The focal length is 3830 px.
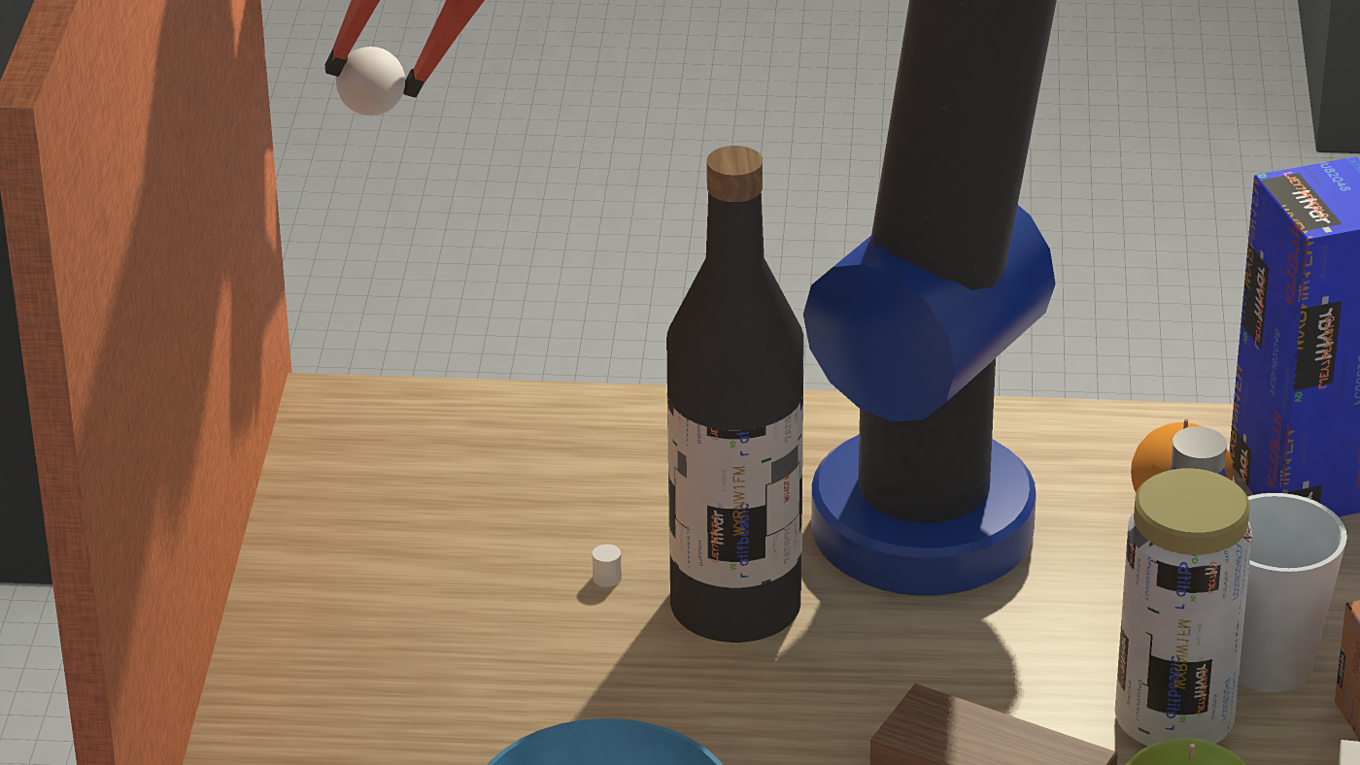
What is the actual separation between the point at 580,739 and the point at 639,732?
0.033 meters

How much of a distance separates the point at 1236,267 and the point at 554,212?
2.200ft

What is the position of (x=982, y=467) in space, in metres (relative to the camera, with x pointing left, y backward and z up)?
(-0.176, -2.220, -0.049)

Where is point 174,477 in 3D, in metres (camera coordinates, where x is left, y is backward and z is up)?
(0.272, -2.059, -0.051)

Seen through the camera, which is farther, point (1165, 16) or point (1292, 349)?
point (1165, 16)

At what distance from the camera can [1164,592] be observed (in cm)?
204.0

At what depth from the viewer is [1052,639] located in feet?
7.185

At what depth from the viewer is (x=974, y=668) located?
216.9cm

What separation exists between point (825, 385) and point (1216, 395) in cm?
36.0

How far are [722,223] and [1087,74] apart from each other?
6.550ft

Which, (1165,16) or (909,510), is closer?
(909,510)

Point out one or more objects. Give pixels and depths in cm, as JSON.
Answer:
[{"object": "cap", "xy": [606, 565], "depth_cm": 222.4}, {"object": "bottle", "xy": [734, 425], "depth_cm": 210.2}]

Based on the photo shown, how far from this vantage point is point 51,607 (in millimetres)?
3284

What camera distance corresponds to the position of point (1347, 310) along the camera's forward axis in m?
2.191

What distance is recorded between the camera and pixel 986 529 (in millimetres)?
2217

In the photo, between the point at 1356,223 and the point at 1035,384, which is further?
the point at 1035,384

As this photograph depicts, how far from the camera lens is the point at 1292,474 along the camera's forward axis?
224.9cm

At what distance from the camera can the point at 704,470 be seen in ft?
6.971
